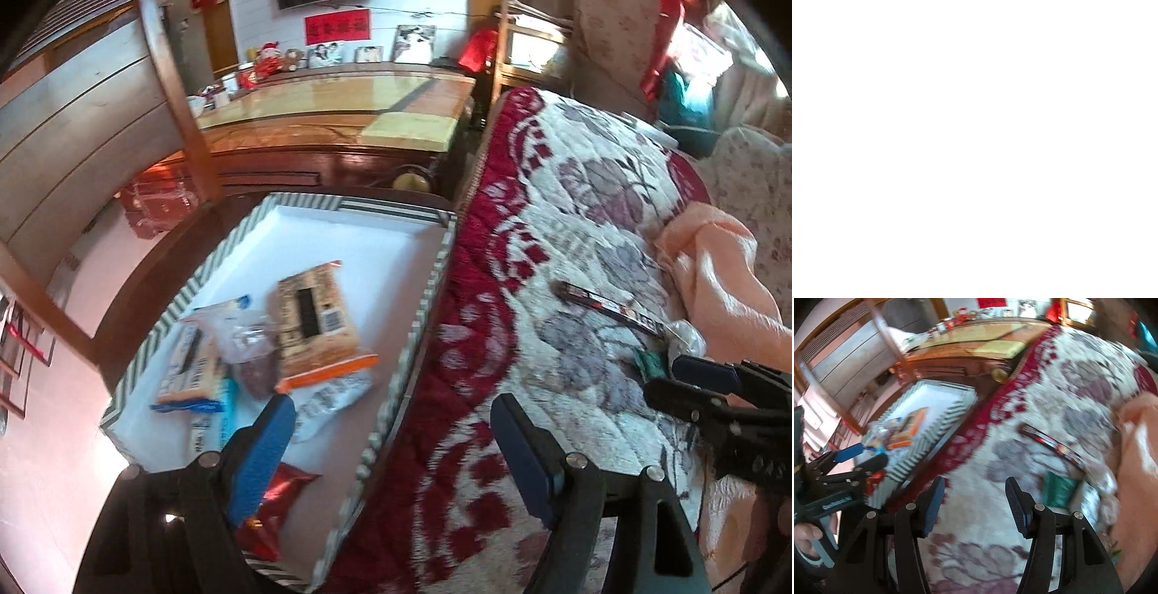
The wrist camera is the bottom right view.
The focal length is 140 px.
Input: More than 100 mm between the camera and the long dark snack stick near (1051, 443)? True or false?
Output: True.
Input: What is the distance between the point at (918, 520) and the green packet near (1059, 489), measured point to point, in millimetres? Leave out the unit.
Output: 179
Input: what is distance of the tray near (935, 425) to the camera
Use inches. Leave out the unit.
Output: 9.9
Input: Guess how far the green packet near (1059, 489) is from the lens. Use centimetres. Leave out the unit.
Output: 16.4
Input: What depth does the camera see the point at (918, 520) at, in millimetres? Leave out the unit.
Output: 68
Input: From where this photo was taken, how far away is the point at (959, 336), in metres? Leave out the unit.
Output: 0.732
